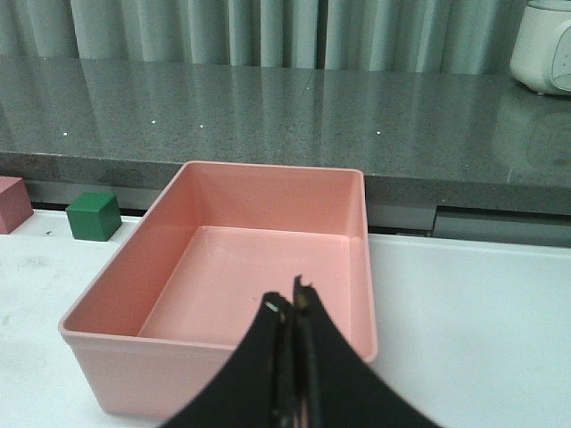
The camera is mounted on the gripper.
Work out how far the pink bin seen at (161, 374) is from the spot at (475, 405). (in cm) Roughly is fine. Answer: 27 cm
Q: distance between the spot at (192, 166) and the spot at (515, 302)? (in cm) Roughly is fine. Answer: 43 cm
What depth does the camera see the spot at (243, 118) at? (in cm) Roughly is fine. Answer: 78 cm
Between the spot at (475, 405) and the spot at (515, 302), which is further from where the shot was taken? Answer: the spot at (515, 302)
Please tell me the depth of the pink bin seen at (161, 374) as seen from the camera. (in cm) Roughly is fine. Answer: 34 cm
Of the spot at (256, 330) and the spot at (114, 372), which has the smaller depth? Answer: the spot at (256, 330)
